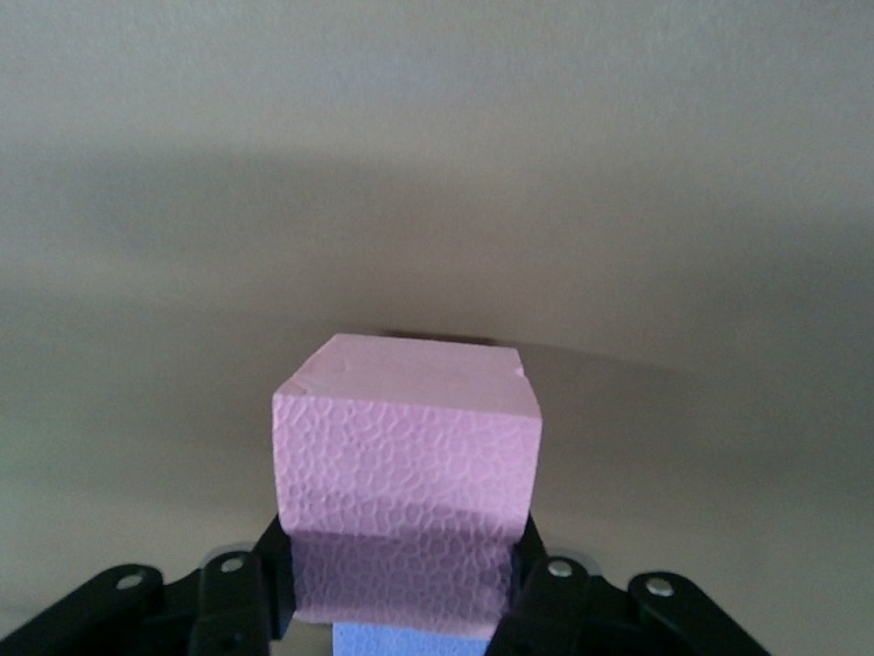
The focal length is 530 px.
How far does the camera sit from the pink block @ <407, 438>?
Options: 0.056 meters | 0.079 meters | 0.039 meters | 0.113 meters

0.113 meters

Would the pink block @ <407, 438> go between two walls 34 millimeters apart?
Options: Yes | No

No

